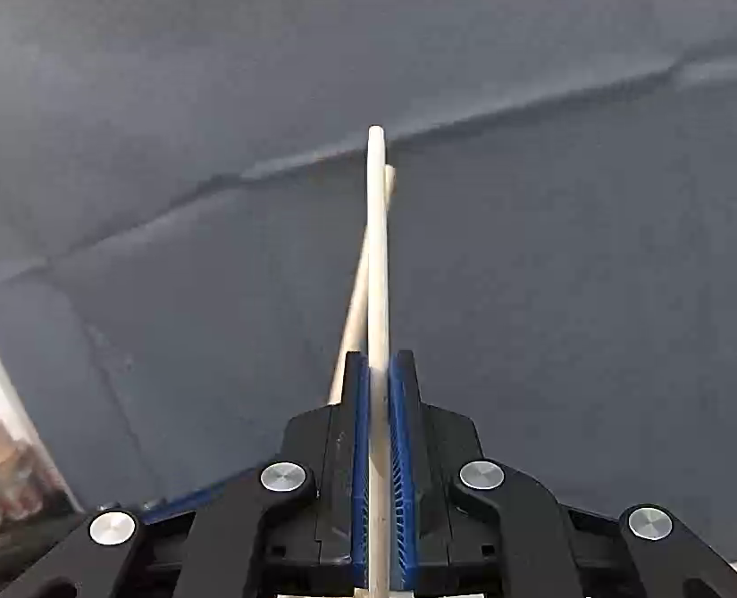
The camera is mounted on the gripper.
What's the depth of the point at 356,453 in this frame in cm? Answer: From the lens, the point at 356,453 is about 9.4 centimetres away.
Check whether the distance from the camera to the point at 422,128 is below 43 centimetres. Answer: yes
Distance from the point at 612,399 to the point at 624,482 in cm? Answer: The distance separating the point at 624,482 and the point at 612,399 is roughly 5.9 centimetres.
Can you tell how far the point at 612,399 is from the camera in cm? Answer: The z-distance from the camera to the point at 612,399 is 25.0 centimetres.
